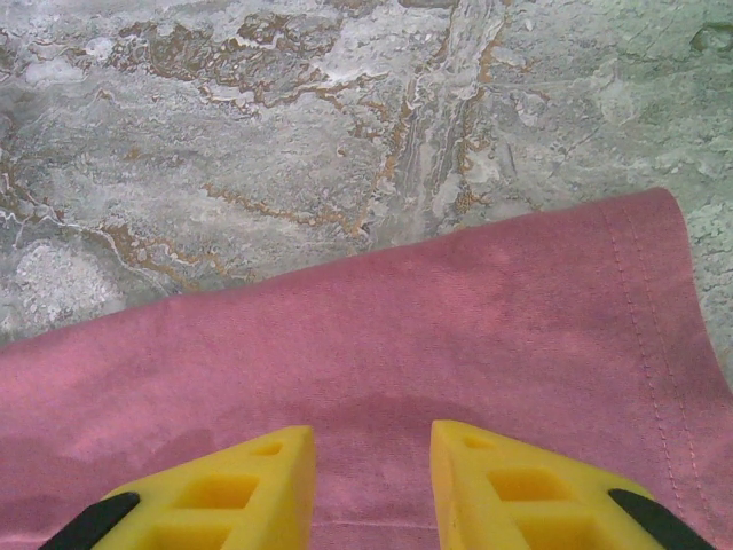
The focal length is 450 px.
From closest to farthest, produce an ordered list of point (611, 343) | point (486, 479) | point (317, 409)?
point (486, 479)
point (611, 343)
point (317, 409)

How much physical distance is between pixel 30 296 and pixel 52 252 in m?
0.023

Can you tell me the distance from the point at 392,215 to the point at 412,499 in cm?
9.9

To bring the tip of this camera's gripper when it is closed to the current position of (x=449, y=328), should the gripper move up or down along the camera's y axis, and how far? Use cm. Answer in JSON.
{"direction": "up", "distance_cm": 1.8}

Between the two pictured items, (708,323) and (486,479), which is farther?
(708,323)

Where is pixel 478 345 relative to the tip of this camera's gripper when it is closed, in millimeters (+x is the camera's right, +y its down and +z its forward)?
(34, -13, 51)

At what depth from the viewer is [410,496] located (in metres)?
0.146

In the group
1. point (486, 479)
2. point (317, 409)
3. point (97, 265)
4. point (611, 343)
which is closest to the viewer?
point (486, 479)

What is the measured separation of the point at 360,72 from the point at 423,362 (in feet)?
0.392

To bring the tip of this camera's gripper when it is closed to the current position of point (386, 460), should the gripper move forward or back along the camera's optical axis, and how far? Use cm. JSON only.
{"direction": "forward", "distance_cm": 5.5}

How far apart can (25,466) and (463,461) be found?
0.199m

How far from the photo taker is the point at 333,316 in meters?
0.155

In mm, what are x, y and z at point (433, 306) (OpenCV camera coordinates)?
(22, 10, 147)

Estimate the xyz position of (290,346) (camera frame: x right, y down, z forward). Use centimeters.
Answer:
(-2.8, 2.5, 15.9)

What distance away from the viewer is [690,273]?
13.3cm

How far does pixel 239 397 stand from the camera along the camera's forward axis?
163mm

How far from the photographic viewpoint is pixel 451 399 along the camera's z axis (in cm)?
14.6

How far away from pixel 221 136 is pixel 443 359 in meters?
0.135

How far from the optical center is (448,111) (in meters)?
0.171

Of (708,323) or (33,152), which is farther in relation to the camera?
(33,152)

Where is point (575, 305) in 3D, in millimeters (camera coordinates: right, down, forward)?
(64, 9, 137)

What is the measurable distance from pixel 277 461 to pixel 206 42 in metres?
0.201

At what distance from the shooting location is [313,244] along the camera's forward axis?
0.178 meters

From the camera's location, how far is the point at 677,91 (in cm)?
15.1

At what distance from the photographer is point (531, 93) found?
16.4cm

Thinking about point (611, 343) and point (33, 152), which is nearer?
point (611, 343)

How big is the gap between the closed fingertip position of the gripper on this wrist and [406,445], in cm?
6.0
